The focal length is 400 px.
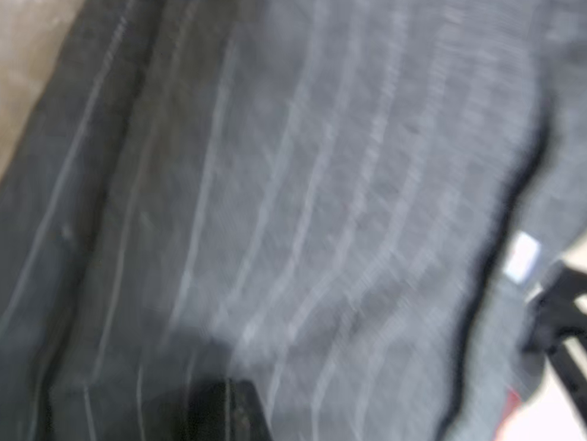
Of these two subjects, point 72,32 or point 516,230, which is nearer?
point 72,32

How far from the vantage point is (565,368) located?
0.184 metres

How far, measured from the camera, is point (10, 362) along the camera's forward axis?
7.5 centimetres

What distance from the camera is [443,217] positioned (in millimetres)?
103

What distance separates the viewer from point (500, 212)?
118 mm

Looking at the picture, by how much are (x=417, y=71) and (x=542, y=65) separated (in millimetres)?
44

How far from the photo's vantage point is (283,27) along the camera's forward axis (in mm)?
64

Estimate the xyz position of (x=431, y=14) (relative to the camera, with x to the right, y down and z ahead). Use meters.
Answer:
(0.025, -0.036, 0.075)

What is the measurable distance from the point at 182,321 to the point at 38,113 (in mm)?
49

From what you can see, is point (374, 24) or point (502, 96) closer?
point (374, 24)

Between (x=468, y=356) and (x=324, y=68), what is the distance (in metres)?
0.102

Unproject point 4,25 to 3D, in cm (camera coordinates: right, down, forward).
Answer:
(-5.5, -3.5, 6.6)

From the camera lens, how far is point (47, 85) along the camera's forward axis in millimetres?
72

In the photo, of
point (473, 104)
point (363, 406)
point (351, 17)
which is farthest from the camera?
point (363, 406)

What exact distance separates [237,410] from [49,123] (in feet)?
0.218

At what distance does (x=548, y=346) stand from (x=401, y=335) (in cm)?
10.4

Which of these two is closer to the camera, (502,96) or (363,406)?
(502,96)

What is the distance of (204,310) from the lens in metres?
0.084

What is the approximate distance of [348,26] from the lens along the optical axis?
6.7 centimetres

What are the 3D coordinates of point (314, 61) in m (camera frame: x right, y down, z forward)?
(0.003, -0.026, 0.068)

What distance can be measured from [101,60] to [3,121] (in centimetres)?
2.3

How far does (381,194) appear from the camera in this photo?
89 mm

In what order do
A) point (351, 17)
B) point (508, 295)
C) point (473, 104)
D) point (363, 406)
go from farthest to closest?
point (508, 295), point (363, 406), point (473, 104), point (351, 17)
